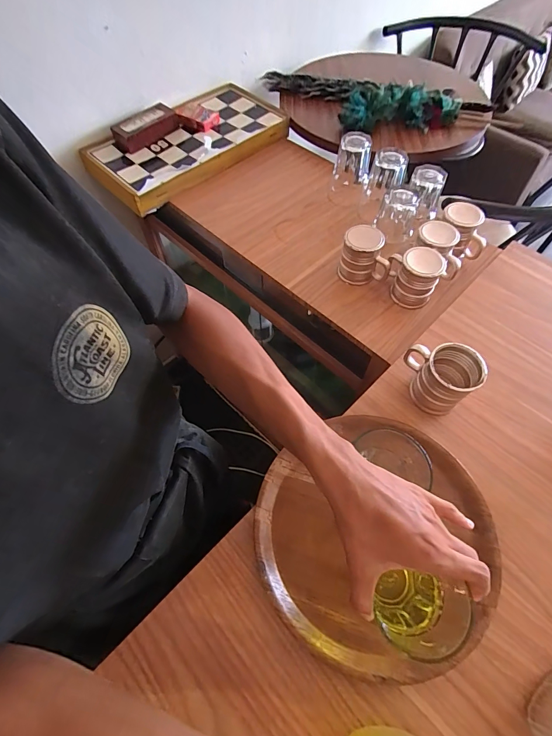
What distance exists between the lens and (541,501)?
47.2cm

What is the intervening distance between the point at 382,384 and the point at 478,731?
1.329ft

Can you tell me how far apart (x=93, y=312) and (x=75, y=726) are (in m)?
0.311

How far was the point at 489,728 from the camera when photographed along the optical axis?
0.364 m

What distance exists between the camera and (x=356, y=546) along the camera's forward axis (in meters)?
0.285

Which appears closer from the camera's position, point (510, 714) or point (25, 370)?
point (25, 370)

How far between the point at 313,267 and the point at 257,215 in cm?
21.8

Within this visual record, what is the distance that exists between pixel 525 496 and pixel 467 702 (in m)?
0.249

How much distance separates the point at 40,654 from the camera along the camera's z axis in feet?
1.021

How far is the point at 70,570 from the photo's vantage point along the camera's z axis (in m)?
0.302

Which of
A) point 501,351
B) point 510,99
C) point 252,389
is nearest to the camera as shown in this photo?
point 252,389

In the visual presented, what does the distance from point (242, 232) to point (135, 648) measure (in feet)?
2.467

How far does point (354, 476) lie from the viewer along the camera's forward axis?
292 millimetres

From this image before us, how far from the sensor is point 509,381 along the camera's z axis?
1.835 feet

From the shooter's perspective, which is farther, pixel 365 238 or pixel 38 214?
pixel 365 238

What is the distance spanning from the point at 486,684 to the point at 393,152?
2.816 ft

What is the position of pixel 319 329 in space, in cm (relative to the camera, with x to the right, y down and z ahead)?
(10.3, -9.3, 83.8)

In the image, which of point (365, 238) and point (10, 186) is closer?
point (10, 186)

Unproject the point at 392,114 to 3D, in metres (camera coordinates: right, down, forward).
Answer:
(0.312, -0.677, 0.939)

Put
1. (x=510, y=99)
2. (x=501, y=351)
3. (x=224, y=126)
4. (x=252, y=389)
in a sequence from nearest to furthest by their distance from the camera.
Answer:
(x=252, y=389), (x=501, y=351), (x=224, y=126), (x=510, y=99)

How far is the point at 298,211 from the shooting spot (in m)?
0.826

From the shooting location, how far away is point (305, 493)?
473 millimetres

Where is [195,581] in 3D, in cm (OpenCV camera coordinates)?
(-9.8, 25.9, 42.5)
